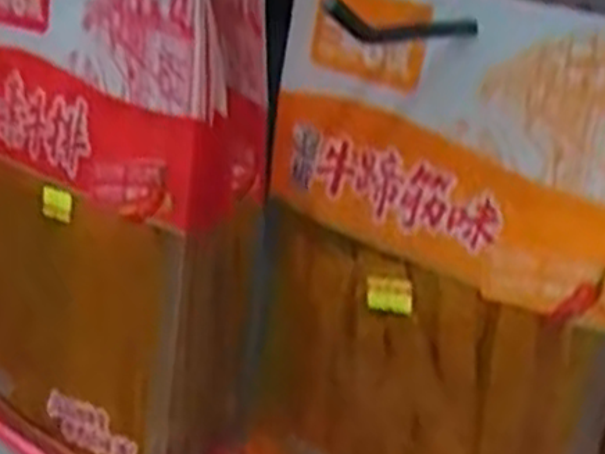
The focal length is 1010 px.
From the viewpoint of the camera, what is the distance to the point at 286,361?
1.525ft

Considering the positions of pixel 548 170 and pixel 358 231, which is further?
pixel 358 231

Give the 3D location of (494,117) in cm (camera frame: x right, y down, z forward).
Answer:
(6.9, -3.9, 37.5)

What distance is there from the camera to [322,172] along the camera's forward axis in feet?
1.410

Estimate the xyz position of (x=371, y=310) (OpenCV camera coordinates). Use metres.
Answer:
(0.028, 0.035, 0.421)

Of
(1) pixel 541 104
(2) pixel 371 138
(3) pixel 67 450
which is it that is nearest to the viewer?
(1) pixel 541 104

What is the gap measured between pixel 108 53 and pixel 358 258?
133mm

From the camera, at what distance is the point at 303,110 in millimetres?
431

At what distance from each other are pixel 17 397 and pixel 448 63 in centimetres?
27.2

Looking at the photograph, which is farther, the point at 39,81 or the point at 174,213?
the point at 39,81

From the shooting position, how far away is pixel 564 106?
36.0 centimetres

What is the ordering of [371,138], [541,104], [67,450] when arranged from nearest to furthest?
[541,104] → [371,138] → [67,450]

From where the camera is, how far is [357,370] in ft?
1.434

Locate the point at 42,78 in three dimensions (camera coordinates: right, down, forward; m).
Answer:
(-0.117, -0.067, 0.452)

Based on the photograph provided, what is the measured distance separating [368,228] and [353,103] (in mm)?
51

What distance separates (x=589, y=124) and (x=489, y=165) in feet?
0.135

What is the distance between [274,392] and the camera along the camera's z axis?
472mm

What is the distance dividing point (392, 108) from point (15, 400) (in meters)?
0.244

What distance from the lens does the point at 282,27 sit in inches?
16.56

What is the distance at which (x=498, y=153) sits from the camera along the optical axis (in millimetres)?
378

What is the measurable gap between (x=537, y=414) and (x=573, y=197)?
87mm

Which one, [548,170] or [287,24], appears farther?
[287,24]

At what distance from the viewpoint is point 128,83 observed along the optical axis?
16.06 inches
